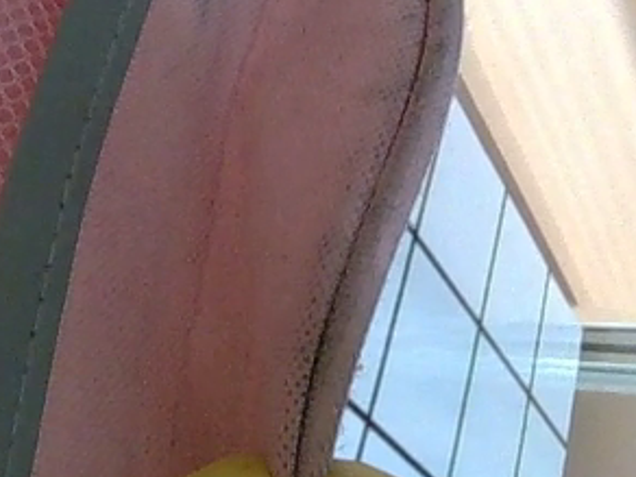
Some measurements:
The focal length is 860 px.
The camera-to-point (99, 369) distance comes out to 118 millimeters.
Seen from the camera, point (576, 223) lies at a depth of 613 millimeters.
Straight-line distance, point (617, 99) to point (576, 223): 134 millimeters.
